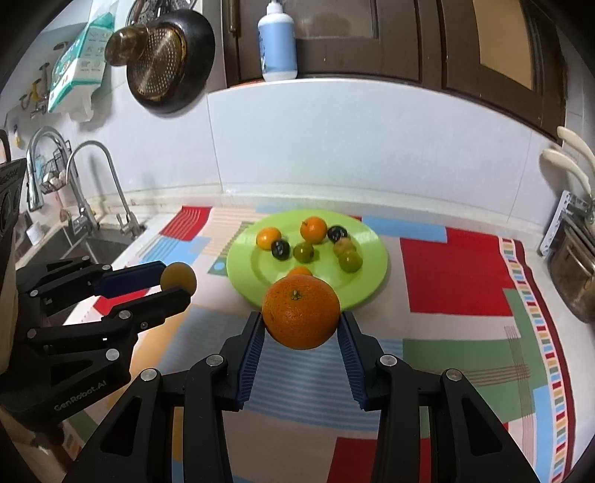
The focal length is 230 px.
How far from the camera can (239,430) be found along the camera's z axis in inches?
6.00

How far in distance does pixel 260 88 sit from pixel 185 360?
39.5 centimetres

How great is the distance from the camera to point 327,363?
0.205 m

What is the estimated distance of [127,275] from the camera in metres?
0.125

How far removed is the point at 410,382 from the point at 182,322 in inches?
10.29

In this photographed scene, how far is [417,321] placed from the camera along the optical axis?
0.763ft

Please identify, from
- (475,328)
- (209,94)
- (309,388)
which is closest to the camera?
(309,388)

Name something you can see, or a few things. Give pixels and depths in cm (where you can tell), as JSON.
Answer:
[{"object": "large orange", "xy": [301, 314], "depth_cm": 10.2}, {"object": "dark frying pan", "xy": [175, 60]}, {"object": "patterned cloth", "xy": [457, 275], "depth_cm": 28.1}, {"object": "sink faucet", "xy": [129, 221], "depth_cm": 41.5}]

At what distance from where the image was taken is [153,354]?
207mm

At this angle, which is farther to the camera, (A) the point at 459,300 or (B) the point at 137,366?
(A) the point at 459,300

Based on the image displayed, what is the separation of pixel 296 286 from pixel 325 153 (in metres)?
0.302

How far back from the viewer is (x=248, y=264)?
0.305 meters

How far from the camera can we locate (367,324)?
0.781ft

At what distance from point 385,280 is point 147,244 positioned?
405mm

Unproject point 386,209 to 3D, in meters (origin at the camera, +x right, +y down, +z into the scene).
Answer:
(0.146, -0.079, 0.366)

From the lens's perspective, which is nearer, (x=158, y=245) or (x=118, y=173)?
(x=158, y=245)

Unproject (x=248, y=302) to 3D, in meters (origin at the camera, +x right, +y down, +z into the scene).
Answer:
(-0.064, 0.057, 0.269)

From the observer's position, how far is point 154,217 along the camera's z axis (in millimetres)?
476
